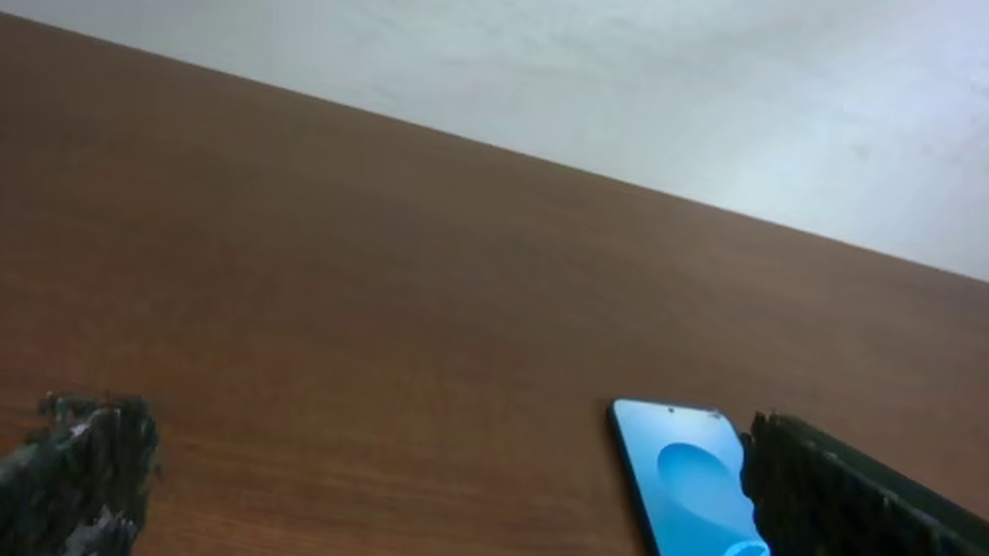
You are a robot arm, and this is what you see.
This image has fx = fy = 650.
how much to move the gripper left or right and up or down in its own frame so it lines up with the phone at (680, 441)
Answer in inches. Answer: right by 4.6 / down by 7.4
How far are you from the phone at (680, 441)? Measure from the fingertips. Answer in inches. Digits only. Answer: 11.4
